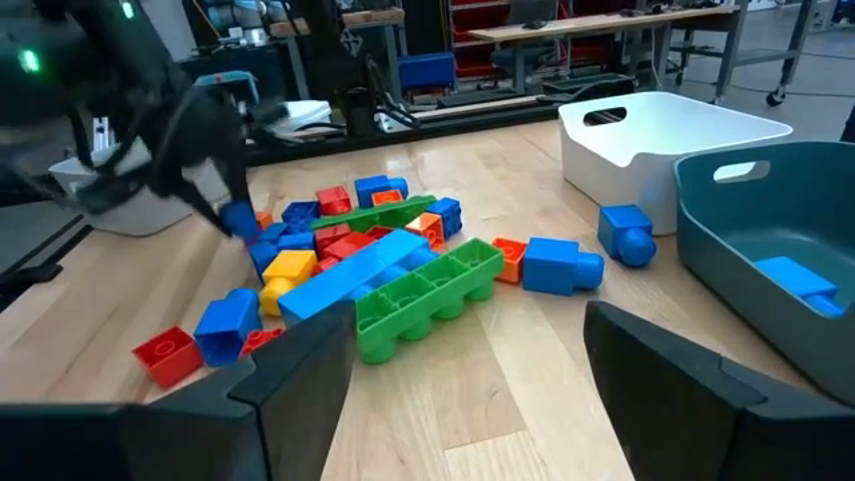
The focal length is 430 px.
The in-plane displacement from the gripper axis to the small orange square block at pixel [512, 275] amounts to 0.056 metres to the right and 0.092 metres down.
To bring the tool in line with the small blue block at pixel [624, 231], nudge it right.
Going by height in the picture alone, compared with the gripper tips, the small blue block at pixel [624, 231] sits higher.
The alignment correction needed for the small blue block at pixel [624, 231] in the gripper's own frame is 0.149 metres to the right and 0.059 metres down.
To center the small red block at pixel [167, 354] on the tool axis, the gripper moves 0.194 metres to the left and 0.121 metres down.
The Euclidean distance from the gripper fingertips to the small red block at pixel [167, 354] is 0.276 metres.
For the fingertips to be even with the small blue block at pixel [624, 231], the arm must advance 0.240 metres.
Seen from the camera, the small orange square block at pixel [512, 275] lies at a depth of 0.352 metres.
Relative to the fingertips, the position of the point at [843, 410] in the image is lower.
